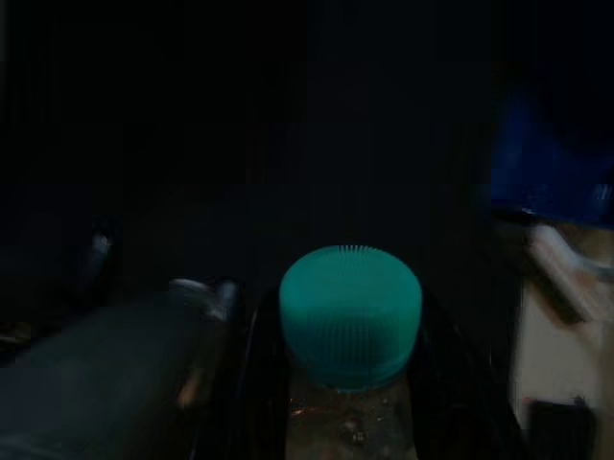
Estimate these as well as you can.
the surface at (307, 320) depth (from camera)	6.6 centimeters
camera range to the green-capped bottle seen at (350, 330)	6.4 centimeters
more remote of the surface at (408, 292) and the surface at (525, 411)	the surface at (525, 411)
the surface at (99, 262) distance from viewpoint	56.2 centimeters
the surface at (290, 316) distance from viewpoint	6.8 centimeters
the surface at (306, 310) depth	6.7 centimeters
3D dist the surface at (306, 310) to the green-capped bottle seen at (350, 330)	0.8 centimeters
